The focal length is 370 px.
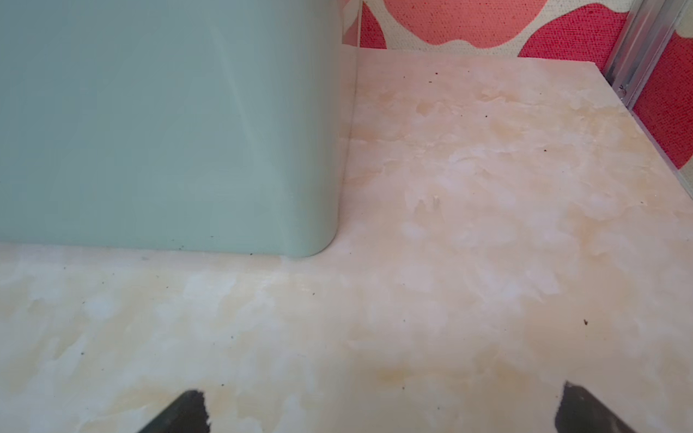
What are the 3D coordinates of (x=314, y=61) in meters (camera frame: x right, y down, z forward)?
(-0.011, -0.052, 0.130)

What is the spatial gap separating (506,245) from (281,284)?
13.8 cm

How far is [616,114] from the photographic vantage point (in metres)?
0.305

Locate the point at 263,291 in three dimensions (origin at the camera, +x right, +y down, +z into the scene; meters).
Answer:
(-0.044, 0.038, 0.207)

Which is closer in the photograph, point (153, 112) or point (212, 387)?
point (153, 112)

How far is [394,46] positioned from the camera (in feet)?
1.363

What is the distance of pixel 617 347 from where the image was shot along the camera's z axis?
0.178 metres

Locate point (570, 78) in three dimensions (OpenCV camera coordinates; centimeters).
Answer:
(22.8, -13.1, 34.4)

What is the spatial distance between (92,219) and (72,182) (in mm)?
29

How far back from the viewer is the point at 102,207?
19.6 cm

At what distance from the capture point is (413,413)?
164 millimetres

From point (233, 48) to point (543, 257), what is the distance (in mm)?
199

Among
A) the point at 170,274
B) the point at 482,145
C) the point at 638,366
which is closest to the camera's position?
the point at 638,366

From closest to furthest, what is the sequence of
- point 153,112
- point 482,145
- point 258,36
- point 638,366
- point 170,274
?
point 258,36 < point 153,112 < point 638,366 < point 170,274 < point 482,145

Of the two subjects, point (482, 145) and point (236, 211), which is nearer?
point (236, 211)

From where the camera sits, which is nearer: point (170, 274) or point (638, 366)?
point (638, 366)

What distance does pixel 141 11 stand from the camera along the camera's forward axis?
0.115 metres

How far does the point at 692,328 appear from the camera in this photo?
18.2 centimetres

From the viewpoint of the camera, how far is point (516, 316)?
19.1 cm

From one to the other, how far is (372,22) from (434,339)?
34.2cm

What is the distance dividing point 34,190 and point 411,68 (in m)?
0.304

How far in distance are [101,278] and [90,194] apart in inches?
2.06

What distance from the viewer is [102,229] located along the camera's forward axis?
0.212 meters
